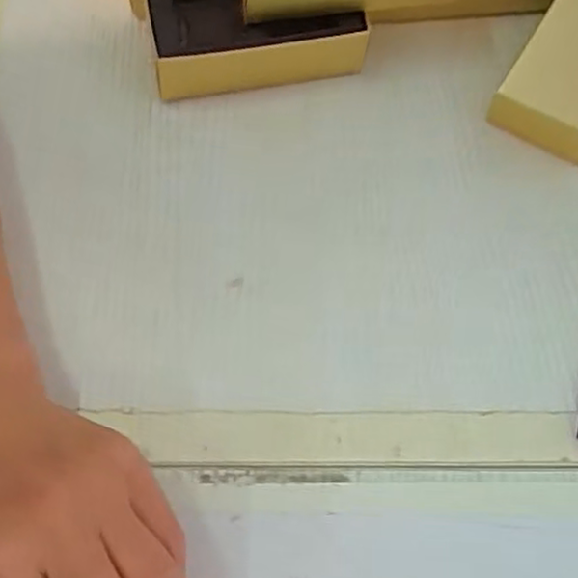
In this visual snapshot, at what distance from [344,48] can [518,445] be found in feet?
0.713

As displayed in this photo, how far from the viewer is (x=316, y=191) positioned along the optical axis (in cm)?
36.4

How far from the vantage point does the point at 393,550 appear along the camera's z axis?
28.4 centimetres

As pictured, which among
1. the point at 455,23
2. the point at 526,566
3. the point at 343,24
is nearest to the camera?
the point at 526,566

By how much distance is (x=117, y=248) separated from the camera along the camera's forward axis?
0.335 m

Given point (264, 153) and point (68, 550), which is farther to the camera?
point (264, 153)

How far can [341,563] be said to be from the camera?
28.1cm

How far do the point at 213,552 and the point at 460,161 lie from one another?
0.766ft

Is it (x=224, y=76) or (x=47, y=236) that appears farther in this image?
(x=224, y=76)

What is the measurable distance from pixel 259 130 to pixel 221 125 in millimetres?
21

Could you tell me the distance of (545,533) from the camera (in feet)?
0.960

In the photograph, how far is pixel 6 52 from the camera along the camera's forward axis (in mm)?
390

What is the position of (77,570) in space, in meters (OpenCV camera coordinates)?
(-0.064, 0.086, 0.205)

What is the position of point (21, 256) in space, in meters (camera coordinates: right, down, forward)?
(-0.130, -0.016, 0.324)

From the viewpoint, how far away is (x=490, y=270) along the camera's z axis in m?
0.353

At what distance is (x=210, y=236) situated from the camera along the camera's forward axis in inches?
13.44

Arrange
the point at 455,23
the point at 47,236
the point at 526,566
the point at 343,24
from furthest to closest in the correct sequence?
1. the point at 455,23
2. the point at 343,24
3. the point at 47,236
4. the point at 526,566

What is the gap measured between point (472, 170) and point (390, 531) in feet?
0.630

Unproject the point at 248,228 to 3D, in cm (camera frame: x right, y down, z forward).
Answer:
(-2.1, -3.0, 34.7)

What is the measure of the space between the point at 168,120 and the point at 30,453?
20.5 centimetres

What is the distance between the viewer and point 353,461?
0.299 metres

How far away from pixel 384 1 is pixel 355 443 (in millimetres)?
225

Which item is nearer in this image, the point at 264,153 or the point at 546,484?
the point at 546,484
